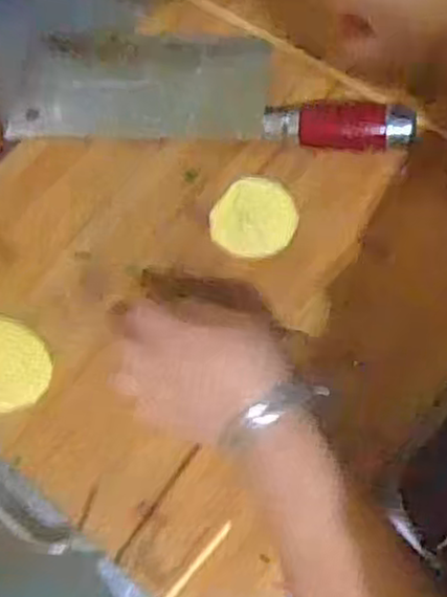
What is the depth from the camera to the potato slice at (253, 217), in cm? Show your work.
Edge pixels: (208, 217), (299, 217)
Actual size across the line of sight ≈ 6.5 cm
Size in pixels = 299 - 208 = 91 px
Focal length ≈ 760 px
Distance from the camera = focal length * actual size / size in pixels = 760 * 6.5 / 91 = 54.3 cm
